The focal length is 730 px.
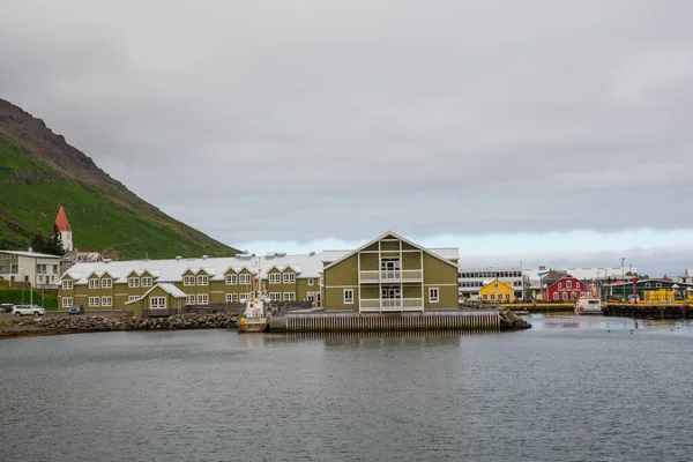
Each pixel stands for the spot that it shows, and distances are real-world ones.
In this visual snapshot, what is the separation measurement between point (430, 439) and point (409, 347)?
31.3 m

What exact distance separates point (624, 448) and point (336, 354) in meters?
32.0

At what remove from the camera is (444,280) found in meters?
76.6

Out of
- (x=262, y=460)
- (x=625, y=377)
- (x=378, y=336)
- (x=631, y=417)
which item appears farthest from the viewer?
(x=378, y=336)

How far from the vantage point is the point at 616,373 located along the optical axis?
43125mm

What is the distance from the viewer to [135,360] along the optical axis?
55.5 metres

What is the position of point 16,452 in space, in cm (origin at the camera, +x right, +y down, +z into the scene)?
(-1210, 812, 2695)

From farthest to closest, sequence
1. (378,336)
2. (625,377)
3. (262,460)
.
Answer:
(378,336)
(625,377)
(262,460)

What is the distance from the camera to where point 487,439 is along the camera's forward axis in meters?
27.2

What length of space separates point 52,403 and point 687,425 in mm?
29332

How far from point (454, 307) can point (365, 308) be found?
32.0 feet

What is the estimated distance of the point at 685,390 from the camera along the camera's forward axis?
36469 millimetres

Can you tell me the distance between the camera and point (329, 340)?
67812 mm

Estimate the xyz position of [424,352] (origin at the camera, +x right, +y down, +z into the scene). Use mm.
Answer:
(5772, 9021, 54375)

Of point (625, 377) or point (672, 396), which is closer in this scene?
point (672, 396)

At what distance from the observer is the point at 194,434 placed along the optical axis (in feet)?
95.5

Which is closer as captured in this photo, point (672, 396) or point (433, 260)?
point (672, 396)

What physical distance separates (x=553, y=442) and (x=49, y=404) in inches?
967

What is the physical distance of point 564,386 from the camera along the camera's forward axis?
1517 inches

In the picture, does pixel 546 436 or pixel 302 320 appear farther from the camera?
pixel 302 320

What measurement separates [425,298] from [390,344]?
16273 mm

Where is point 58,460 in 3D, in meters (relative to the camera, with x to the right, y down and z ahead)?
(-10.13, 8.06, 25.81)

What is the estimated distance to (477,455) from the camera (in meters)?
25.1
